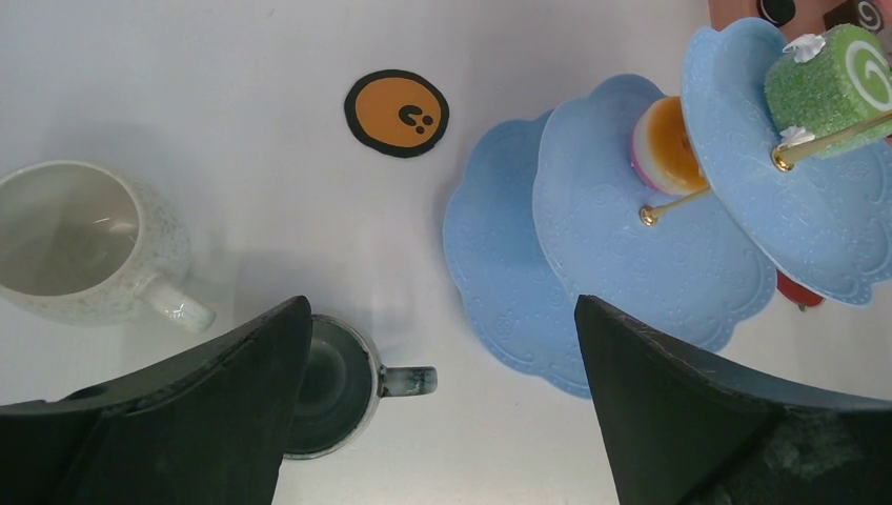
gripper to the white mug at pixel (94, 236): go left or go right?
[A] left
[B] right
[A]
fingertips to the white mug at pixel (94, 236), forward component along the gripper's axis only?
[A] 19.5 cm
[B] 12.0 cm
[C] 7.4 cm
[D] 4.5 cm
[B]
